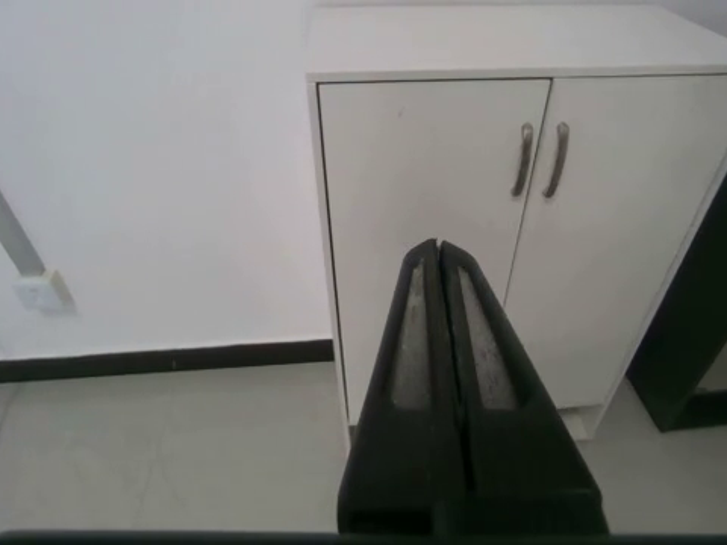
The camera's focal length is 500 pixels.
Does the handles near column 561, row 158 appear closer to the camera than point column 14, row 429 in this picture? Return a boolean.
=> true
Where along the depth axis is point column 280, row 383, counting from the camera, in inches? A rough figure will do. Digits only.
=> 48
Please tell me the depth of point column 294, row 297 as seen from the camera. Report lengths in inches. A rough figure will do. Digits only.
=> 45
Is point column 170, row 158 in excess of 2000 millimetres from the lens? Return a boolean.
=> false
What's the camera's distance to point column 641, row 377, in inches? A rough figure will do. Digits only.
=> 44
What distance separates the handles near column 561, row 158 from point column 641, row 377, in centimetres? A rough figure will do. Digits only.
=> 77
